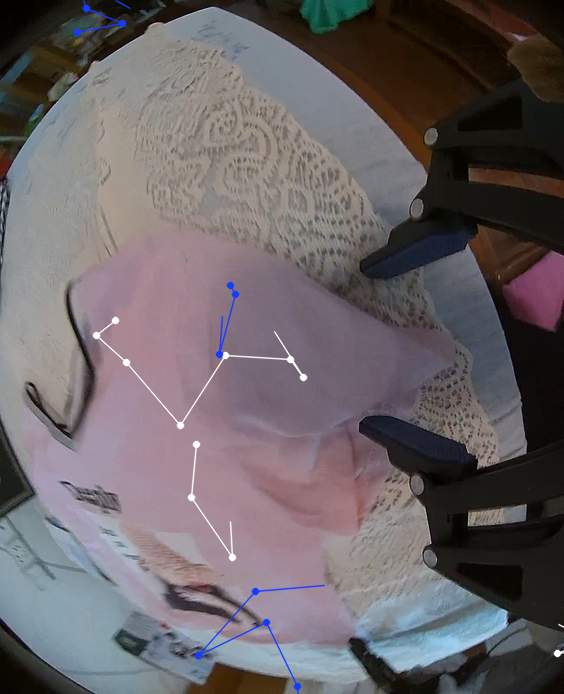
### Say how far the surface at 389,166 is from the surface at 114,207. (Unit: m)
0.192 m

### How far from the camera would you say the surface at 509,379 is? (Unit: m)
0.130 m

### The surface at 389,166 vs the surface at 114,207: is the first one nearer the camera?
yes

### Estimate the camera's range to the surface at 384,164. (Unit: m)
0.122 m

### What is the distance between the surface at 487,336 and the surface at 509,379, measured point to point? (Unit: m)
0.035 m

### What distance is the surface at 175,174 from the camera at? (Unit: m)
0.137 m

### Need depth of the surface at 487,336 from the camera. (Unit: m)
0.129 m

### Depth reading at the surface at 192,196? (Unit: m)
0.138 m

